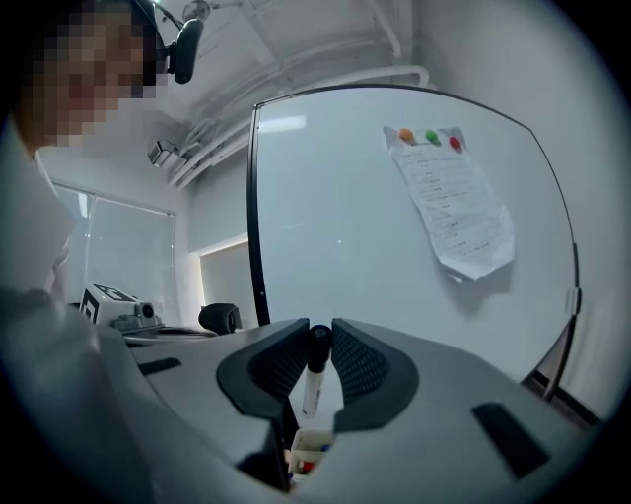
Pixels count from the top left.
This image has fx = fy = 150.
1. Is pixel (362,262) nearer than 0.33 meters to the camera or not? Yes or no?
Yes.
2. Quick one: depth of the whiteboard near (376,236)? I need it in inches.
It's about 8.1 inches away.
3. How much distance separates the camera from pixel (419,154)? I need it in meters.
About 0.209 meters.
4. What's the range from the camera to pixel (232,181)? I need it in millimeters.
The camera is 1694 millimeters from pixel (232,181).
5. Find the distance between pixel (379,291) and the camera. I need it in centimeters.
Roughly 19.6 centimeters.
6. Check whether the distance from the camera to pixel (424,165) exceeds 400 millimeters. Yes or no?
No.
